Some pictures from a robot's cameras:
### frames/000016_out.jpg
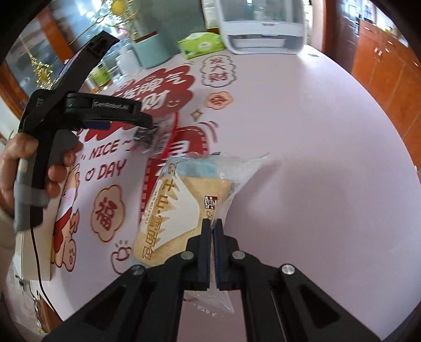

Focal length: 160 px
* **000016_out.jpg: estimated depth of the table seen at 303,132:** 7.8 inches
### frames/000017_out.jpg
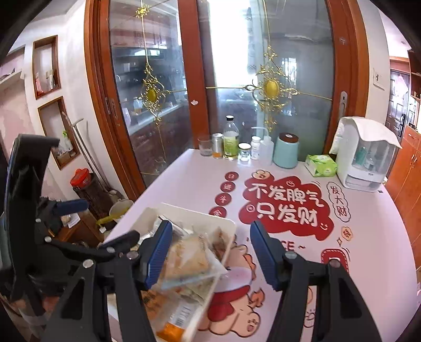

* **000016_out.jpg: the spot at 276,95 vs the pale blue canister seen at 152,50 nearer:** The spot at 276,95
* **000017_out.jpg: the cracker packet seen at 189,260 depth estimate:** 11.1 inches
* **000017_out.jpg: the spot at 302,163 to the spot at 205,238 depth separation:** 14.5 inches
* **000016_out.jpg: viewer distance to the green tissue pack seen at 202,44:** 14.3 inches
